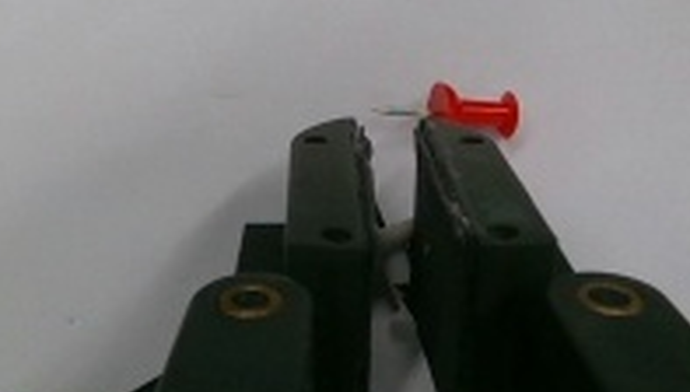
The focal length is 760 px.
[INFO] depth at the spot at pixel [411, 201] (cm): 11
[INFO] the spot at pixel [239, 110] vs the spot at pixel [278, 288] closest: spot at pixel [278, 288]
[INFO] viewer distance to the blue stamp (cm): no blue stamp in this image
